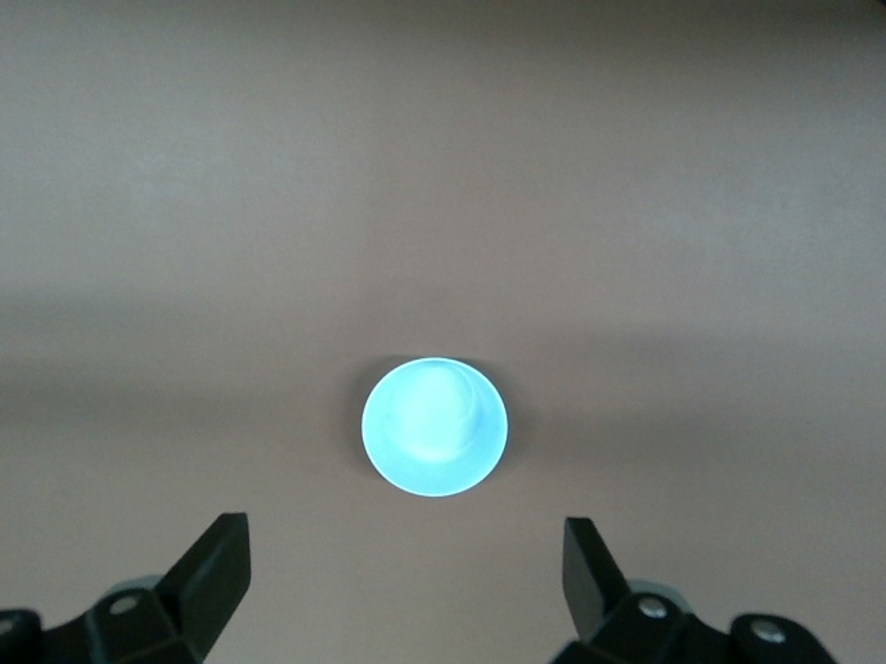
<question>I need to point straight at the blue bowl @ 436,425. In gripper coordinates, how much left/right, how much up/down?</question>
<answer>In gripper coordinates, pointing the fingers straight at the blue bowl @ 436,425 calls for a shift of 0.2 inches right and 2.3 inches down.</answer>
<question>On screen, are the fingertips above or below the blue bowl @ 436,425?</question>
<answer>The fingertips appear below the blue bowl @ 436,425 in the photo.</answer>
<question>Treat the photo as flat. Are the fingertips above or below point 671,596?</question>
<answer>In the photo, the fingertips are above point 671,596.</answer>
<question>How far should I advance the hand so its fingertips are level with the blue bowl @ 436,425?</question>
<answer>In the pointing direction, the distance still to close between the jaws and the blue bowl @ 436,425 is 12.4 inches.</answer>
